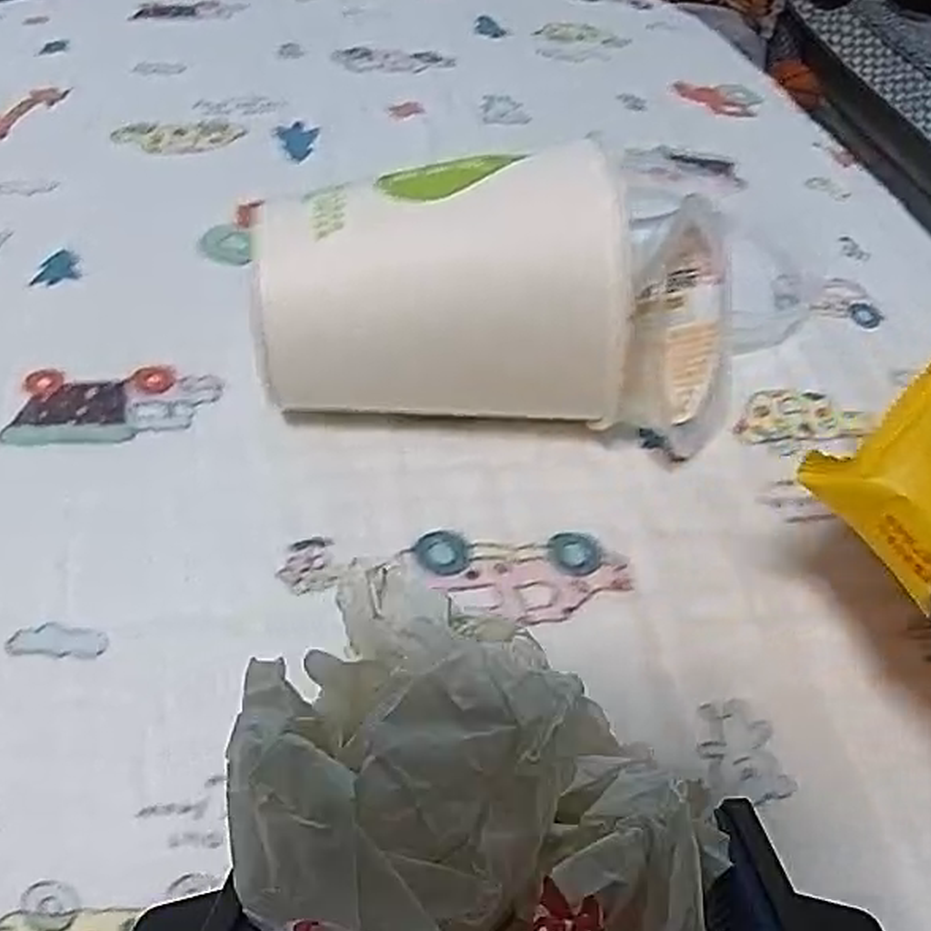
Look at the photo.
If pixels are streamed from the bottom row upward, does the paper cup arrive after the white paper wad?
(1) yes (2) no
1
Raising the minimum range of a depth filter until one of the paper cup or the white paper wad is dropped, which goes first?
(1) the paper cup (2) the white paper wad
2
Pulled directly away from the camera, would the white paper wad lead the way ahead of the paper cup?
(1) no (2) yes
1
